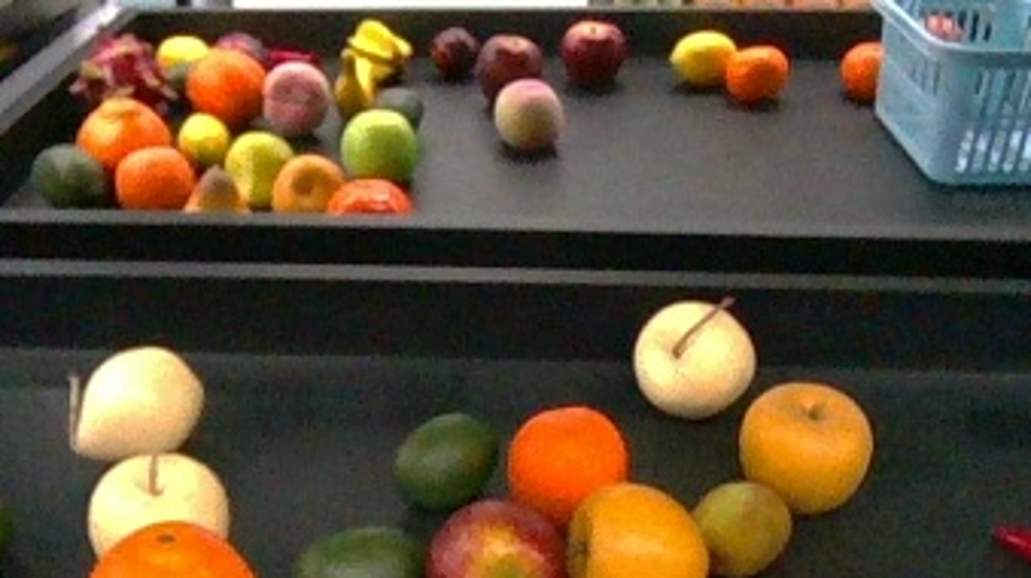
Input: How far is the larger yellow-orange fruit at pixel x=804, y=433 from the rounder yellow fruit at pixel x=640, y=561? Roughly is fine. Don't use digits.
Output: eighteen centimetres
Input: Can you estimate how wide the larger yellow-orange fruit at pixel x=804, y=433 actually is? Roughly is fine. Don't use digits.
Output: eight centimetres
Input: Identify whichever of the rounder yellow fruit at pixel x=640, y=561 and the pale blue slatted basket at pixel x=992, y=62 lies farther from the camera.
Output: the pale blue slatted basket
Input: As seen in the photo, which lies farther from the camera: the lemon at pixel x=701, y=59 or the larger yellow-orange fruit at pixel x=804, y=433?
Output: the lemon
